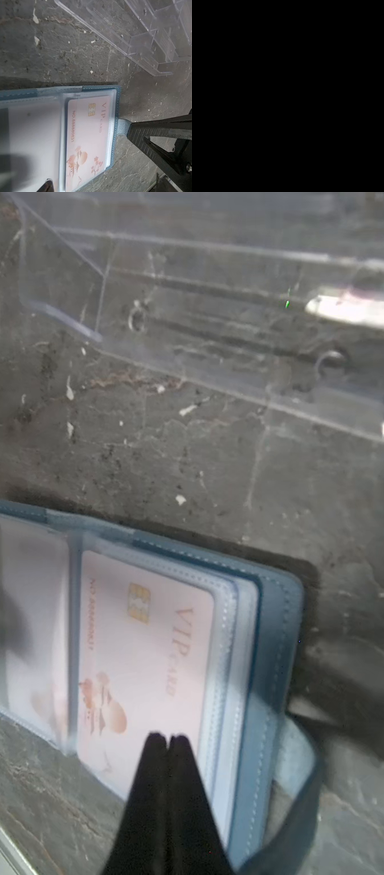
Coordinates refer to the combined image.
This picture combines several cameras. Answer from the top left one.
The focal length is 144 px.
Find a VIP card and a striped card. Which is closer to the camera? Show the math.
VIP card: pixel (88, 141), depth: about 14.6 cm
Striped card: pixel (13, 141), depth: about 9.0 cm
Comparison: 9.0 < 14.6
Closer: striped card
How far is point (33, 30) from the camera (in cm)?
9.5
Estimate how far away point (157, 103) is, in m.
0.296
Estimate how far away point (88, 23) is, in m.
0.125
